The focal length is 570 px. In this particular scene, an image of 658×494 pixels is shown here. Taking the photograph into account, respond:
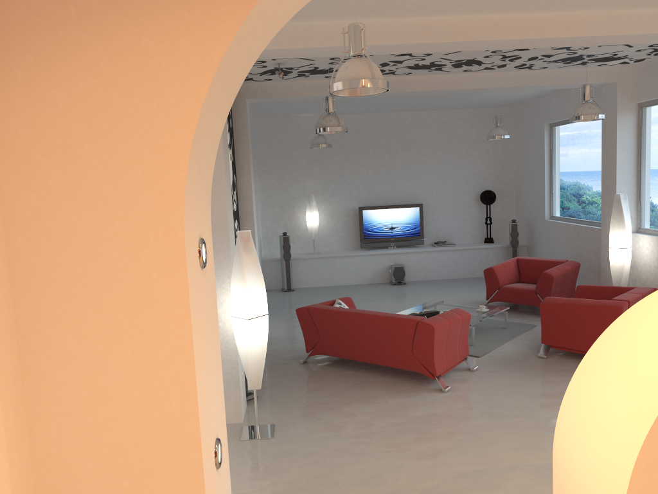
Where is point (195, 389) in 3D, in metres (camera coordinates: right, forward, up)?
(-0.39, 1.69, -0.42)

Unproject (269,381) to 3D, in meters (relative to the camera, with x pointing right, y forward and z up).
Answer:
(-0.66, 6.30, -1.48)

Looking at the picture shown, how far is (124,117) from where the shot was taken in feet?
5.21

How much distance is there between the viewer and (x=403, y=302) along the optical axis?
388 inches

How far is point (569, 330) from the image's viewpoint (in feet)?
21.1

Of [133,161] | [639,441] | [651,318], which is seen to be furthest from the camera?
[651,318]

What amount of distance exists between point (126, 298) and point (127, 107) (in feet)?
1.78

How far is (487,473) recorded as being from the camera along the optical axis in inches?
163

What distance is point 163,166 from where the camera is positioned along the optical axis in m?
1.61

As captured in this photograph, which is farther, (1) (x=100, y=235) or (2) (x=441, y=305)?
(2) (x=441, y=305)

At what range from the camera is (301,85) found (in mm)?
7642

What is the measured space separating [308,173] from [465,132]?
136 inches

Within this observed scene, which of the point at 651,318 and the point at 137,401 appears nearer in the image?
the point at 137,401

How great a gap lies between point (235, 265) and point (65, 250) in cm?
319

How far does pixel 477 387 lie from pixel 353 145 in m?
7.25

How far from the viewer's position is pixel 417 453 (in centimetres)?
449

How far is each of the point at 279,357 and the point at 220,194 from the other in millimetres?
2847

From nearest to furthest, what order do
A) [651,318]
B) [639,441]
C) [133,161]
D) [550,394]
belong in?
1. [133,161]
2. [639,441]
3. [651,318]
4. [550,394]

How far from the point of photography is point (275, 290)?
11.6 m

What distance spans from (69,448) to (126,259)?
1.95 feet

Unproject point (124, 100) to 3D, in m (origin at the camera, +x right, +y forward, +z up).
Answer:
(-0.57, 1.58, 0.41)

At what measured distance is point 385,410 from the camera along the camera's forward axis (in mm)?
5338

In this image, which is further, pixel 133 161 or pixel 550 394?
pixel 550 394
